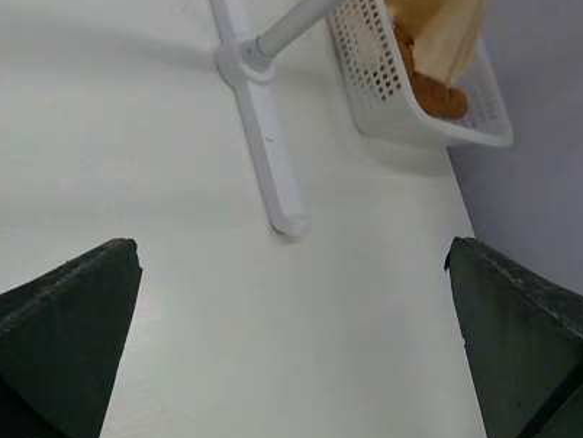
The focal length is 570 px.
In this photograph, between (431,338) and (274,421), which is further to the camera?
(431,338)

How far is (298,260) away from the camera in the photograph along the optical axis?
0.543 m

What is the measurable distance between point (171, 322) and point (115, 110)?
0.171 metres

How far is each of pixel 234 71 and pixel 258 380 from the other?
284 mm

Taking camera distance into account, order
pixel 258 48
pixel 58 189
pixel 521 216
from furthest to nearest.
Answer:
pixel 521 216 → pixel 258 48 → pixel 58 189

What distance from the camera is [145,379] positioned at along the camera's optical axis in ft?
1.313

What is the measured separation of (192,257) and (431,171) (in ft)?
1.443

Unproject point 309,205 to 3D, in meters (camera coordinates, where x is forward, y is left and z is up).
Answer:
(0.581, -0.019, 0.015)

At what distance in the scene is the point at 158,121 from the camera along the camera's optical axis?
47.8cm

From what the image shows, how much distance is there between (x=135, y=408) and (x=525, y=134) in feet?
2.168

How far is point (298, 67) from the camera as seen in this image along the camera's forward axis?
64.4cm

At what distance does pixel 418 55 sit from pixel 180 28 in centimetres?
31.8

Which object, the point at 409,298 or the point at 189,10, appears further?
the point at 409,298

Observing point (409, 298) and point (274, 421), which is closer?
point (274, 421)

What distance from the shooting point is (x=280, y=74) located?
618 millimetres

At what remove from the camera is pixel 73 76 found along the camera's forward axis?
434mm

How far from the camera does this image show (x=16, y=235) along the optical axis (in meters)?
0.369

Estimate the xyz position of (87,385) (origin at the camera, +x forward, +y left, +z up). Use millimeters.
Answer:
(121, 42, -34)

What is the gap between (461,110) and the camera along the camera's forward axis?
762mm

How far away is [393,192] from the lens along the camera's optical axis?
70.0cm

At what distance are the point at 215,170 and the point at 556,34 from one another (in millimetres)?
560

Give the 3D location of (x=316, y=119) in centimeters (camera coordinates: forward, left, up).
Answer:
(63.7, -2.9, 11.3)

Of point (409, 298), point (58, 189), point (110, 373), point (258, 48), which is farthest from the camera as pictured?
point (409, 298)
